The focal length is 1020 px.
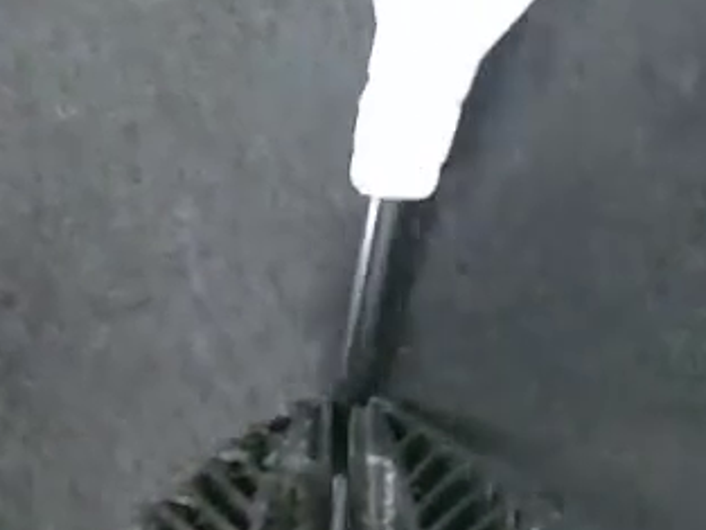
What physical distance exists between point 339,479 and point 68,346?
0.122 feet

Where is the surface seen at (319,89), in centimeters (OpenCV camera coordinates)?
(-0.4, -1.9, 11.4)

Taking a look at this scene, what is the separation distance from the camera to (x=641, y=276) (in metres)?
0.11

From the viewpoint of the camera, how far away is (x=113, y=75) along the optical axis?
117 mm

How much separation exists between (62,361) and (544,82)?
0.223 feet

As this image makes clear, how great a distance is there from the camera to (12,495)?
137mm

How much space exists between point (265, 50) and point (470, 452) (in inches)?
1.95

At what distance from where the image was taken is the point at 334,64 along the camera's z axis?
0.11 meters

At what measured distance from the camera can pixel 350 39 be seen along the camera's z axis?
0.11 m

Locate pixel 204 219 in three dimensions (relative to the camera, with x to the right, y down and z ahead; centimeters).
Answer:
(-1.7, -0.5, 12.1)

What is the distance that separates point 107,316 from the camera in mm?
127

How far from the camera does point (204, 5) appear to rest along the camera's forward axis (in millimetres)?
113

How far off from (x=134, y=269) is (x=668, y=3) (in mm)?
67

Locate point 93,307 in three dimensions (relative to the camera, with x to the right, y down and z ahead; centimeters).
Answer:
(-3.1, 0.5, 12.6)

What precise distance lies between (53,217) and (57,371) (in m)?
0.02

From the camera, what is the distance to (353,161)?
0.12 meters

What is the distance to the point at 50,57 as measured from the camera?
4.63 inches

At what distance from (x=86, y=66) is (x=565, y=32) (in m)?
0.05
